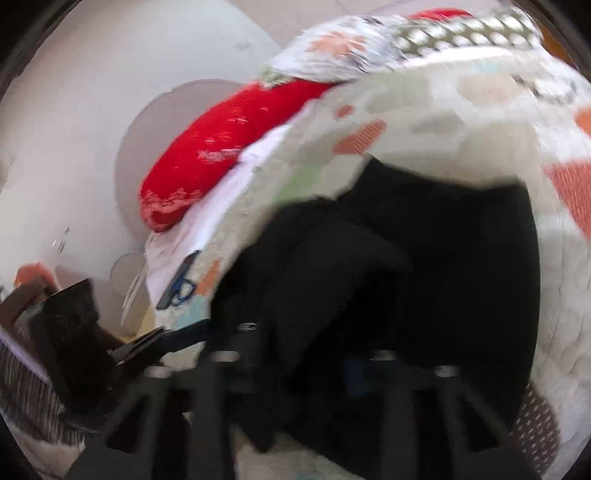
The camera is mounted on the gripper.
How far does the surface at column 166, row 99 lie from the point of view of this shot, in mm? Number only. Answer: 1147
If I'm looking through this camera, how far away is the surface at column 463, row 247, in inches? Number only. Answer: 4.3
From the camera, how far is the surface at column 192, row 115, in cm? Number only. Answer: 131.7
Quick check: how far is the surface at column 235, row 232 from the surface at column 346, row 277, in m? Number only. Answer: 0.315
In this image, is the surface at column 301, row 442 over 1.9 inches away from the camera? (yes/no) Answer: yes
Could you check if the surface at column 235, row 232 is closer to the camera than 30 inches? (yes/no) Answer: yes
